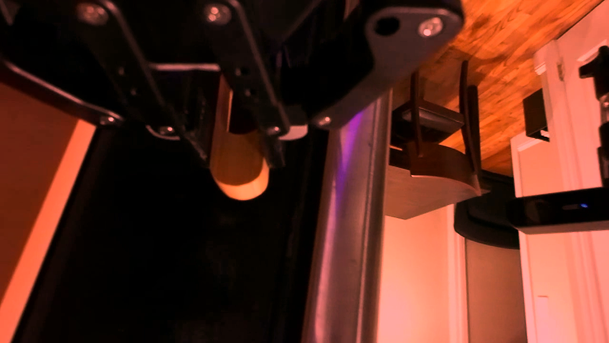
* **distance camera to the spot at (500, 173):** 12.2 ft.
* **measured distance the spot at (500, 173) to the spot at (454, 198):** 6.0 ft.
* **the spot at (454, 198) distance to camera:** 7.5 ft.
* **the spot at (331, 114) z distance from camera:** 0.4 ft.
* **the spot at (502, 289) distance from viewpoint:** 11.7 ft.
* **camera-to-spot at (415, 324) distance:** 11.1 ft.
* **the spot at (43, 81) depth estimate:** 0.3 ft.
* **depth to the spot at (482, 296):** 11.6 ft.
